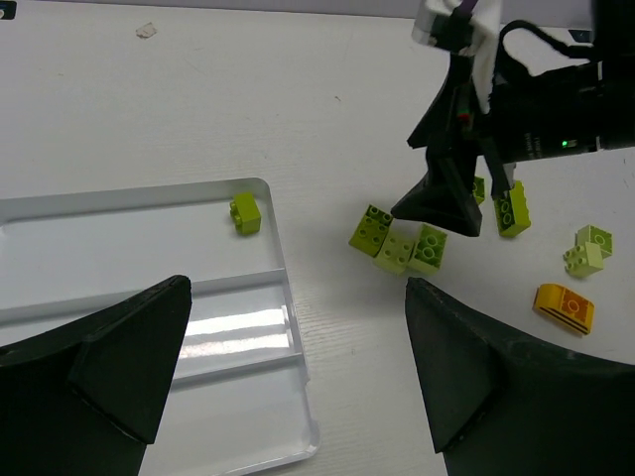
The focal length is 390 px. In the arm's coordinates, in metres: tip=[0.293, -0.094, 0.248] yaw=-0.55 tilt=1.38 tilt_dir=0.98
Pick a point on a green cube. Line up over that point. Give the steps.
Green cube: at (243, 208)
Going straight down, the gripper lands at: (252, 379)
Gap right in the image ≈ -0.023 m
Gap up in the image ≈ 0.157 m
Image right, in the arm's axes = (cos(yaw), sin(yaw)) = (cos(-0.55), sin(-0.55)) = (0.853, -0.523)
Image up, in the arm's axes = (-sin(yaw), cos(yaw)) = (0.523, 0.853)
Move = gap right × image right + gap up × image up = -0.023 × (0.853, -0.523) + 0.157 × (0.523, 0.853) = (0.062, 0.146) m
New position = tip + move = (0.293, -0.094) + (0.062, 0.146) = (0.355, 0.052) m
Distance to move = √(0.062² + 0.146²) = 0.159 m
Lined up before the move (within 0.02 m)? 0.159 ≥ 0.02, so no
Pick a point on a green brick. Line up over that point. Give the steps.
Green brick: at (512, 212)
Going straight down, the gripper lands at: (252, 379)
Gap right in the image ≈ 0.288 m
Gap up in the image ≈ 0.192 m
Image right, in the arm's axes = (cos(yaw), sin(yaw)) = (cos(-0.55), sin(-0.55)) = (0.853, -0.523)
Image up, in the arm's axes = (-sin(yaw), cos(yaw)) = (0.523, 0.853)
Move = gap right × image right + gap up × image up = 0.288 × (0.853, -0.523) + 0.192 × (0.523, 0.853) = (0.346, 0.013) m
New position = tip + move = (0.293, -0.094) + (0.346, 0.013) = (0.639, -0.081) m
Distance to move = √(0.346² + 0.013²) = 0.346 m
Lined up before the move (within 0.02 m)? 0.346 ≥ 0.02, so no
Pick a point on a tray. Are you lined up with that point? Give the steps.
Tray: at (77, 252)
Going straight down, the gripper lands at: (252, 379)
Gap right in the image ≈ -0.177 m
Gap up in the image ≈ 0.109 m
Image right, in the arm's axes = (cos(yaw), sin(yaw)) = (cos(-0.55), sin(-0.55)) = (0.853, -0.523)
Image up, in the arm's axes = (-sin(yaw), cos(yaw)) = (0.523, 0.853)
Move = gap right × image right + gap up × image up = -0.177 × (0.853, -0.523) + 0.109 × (0.523, 0.853) = (-0.094, 0.186) m
New position = tip + move = (0.293, -0.094) + (-0.094, 0.186) = (0.199, 0.092) m
Distance to move = √((-0.094)² + 0.186²) = 0.208 m
Lined up (within 0.02 m)? 0.208 ≥ 0.02, so no
